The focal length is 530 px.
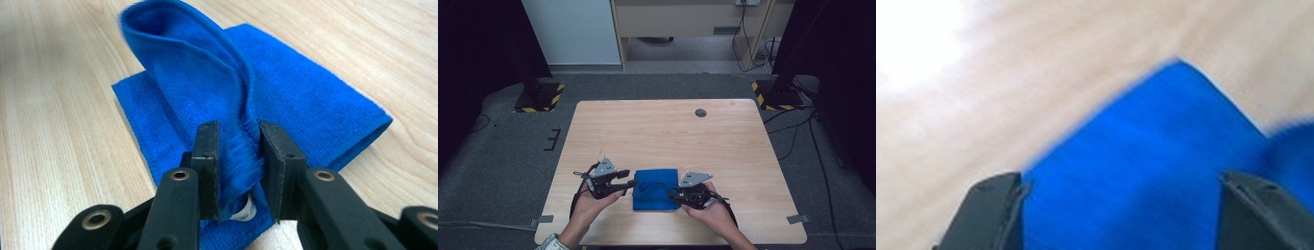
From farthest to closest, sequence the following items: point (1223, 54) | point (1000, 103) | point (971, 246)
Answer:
point (1223, 54) → point (1000, 103) → point (971, 246)

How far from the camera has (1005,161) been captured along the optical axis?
236 millimetres

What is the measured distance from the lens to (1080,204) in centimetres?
20.1

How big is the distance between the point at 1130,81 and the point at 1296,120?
3.56 inches

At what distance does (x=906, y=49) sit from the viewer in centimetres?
27.9

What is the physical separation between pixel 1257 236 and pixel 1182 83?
0.173 metres

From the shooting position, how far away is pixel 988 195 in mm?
94

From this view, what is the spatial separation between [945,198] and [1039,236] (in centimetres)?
5.1

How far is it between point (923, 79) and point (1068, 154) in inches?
3.73

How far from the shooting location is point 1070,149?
0.223 metres

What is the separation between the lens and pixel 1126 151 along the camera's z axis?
0.732ft

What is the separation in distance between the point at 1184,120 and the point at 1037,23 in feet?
0.384

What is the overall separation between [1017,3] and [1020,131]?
0.106m

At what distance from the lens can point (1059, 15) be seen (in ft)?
1.051

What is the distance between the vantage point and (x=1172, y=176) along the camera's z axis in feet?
0.707

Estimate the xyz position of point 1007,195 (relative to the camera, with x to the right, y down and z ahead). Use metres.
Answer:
(-0.016, 0.013, 0.094)

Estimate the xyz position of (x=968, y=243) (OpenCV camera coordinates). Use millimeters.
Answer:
(-19, 18, 76)

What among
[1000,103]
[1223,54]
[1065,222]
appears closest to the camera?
[1065,222]

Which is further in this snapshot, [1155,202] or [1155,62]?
[1155,62]

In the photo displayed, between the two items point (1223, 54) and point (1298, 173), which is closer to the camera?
point (1298, 173)

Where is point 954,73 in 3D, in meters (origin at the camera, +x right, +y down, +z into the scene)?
(-0.072, -0.026, 0.271)

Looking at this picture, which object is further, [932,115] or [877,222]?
[932,115]

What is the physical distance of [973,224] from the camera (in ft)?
0.270
